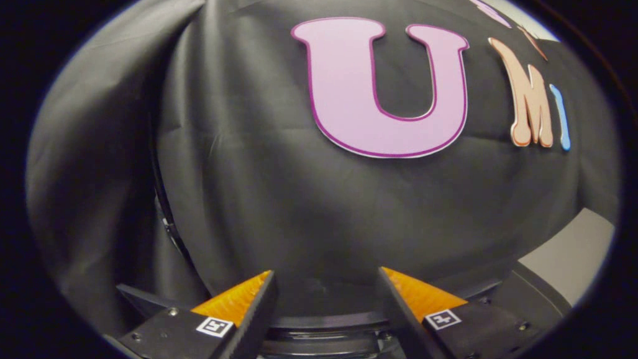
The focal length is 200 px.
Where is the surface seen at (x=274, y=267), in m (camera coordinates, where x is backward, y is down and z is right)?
(-0.356, 0.195, -0.090)

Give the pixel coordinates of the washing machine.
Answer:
[323, 358]

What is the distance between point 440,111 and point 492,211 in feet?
0.901

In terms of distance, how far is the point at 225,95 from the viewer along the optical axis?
283 mm

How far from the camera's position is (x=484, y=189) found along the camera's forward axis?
303 mm

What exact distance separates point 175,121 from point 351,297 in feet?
1.699

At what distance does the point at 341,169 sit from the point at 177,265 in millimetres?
338

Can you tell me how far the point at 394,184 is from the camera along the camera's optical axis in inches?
12.29

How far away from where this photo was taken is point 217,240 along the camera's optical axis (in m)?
0.288

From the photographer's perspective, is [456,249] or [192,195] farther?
[456,249]

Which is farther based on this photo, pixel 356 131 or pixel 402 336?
pixel 356 131

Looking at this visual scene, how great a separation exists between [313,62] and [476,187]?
0.381 m

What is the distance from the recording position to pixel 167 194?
0.859ft

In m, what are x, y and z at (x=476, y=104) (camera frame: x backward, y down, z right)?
(-0.254, -0.159, 0.274)

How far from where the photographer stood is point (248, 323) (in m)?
0.068

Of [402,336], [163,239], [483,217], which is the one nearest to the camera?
[402,336]

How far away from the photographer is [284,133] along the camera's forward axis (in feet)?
0.983

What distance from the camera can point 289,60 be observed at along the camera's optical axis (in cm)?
26.8

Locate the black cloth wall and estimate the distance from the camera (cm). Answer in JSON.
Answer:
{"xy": [311, 208], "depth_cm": 32.8}
